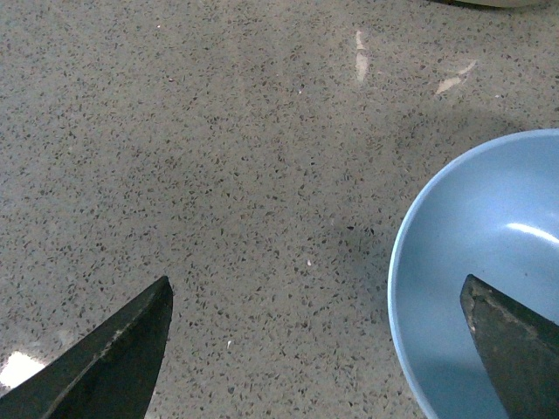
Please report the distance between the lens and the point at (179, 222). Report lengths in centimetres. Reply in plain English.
Looking through the camera, the point at (179, 222) is about 20.0 centimetres away.

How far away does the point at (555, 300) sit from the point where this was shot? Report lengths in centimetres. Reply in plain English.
The z-distance from the camera to the point at (555, 300) is 17.2 centimetres.

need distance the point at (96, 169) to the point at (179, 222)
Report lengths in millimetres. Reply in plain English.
The point at (96, 169) and the point at (179, 222) are 66 millimetres apart.

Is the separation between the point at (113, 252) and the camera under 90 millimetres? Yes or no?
No.

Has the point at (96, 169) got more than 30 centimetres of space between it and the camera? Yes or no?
No.

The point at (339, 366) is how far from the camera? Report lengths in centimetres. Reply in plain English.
From the viewpoint of this photo, the point at (339, 366) is 17.1 centimetres away.

